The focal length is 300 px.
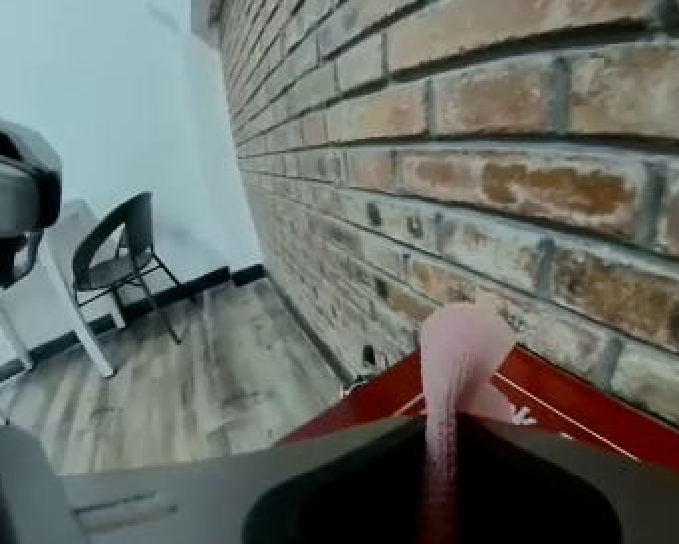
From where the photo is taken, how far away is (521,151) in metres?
0.16

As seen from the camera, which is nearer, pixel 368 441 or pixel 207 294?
pixel 368 441

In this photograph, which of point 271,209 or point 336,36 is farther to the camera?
point 271,209

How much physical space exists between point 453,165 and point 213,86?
1.78 m

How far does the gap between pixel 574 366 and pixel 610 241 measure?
0.11m

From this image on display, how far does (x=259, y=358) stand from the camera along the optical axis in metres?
1.21

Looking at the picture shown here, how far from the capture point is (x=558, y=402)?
0.15 meters

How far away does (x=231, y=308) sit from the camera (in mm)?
1674

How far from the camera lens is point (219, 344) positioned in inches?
54.47

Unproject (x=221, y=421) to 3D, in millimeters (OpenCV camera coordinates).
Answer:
(-405, 474, 955)

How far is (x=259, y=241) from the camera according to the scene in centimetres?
179.8

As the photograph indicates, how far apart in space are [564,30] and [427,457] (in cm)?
22.2

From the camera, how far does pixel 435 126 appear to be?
9.06 inches

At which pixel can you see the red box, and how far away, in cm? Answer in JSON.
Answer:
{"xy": [664, 449], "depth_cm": 8.7}

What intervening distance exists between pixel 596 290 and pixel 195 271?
204.9 cm

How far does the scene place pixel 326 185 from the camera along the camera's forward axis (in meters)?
0.51

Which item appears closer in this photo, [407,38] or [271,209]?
[407,38]

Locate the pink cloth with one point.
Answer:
[445,461]

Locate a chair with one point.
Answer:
(126, 261)

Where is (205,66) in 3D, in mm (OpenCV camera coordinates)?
(-793, -1075, 1488)
